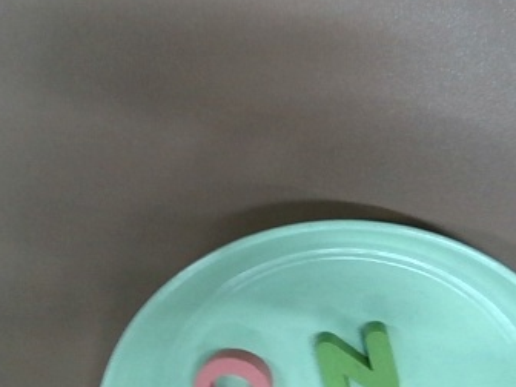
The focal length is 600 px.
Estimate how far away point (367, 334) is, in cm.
23.2
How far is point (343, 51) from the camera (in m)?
0.215
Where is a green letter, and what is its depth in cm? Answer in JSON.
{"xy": [341, 361], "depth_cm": 23.4}
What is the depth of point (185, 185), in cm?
23.2
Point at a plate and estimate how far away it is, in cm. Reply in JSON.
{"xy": [473, 334], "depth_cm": 23.0}
